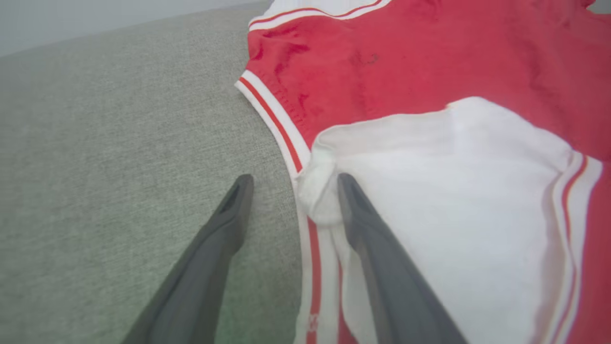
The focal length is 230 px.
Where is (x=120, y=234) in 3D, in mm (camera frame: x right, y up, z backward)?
(-87, -33, -107)

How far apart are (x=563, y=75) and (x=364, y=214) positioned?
20.9 cm

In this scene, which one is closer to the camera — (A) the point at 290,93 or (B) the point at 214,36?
(A) the point at 290,93

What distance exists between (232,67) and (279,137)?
8.2cm

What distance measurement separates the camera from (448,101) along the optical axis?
157 mm

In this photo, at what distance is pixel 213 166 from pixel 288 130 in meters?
0.047

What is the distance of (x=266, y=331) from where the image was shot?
9.0cm

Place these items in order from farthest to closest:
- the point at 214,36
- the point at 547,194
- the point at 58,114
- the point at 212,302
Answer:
the point at 214,36
the point at 58,114
the point at 547,194
the point at 212,302

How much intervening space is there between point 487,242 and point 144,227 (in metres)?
0.159

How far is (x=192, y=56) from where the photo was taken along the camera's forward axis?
0.615ft

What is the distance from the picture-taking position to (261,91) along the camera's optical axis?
14.9 centimetres

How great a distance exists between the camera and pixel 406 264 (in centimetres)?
6.4

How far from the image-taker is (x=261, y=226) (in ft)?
0.365

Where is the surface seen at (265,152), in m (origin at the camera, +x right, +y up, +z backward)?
(-0.023, 0.006, -0.134)

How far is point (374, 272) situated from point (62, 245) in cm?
13.9

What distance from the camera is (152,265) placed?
101 mm

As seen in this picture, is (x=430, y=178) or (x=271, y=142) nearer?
(x=430, y=178)

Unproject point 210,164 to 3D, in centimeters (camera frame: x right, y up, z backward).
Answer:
(-5.2, -0.1, -12.9)

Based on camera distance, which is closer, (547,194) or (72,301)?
(72,301)

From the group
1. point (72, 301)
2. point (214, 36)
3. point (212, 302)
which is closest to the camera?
point (212, 302)

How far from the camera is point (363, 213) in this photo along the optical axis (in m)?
0.081

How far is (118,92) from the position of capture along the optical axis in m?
0.162

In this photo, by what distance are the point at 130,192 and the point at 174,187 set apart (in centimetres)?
2.3
